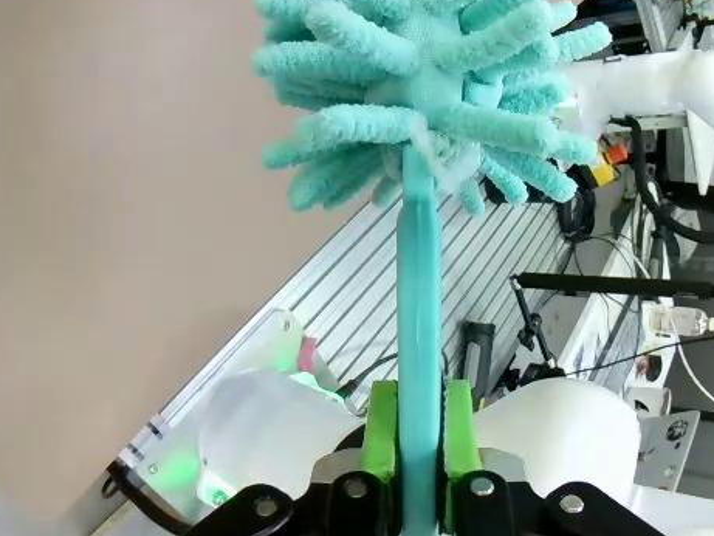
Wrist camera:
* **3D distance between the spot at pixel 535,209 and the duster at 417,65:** 97.2 centimeters
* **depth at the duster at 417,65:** 10.9 centimeters
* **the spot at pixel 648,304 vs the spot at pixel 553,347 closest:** the spot at pixel 553,347
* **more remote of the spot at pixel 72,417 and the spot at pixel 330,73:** the spot at pixel 72,417
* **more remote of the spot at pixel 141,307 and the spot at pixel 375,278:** the spot at pixel 375,278
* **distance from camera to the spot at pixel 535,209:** 102.3 centimeters
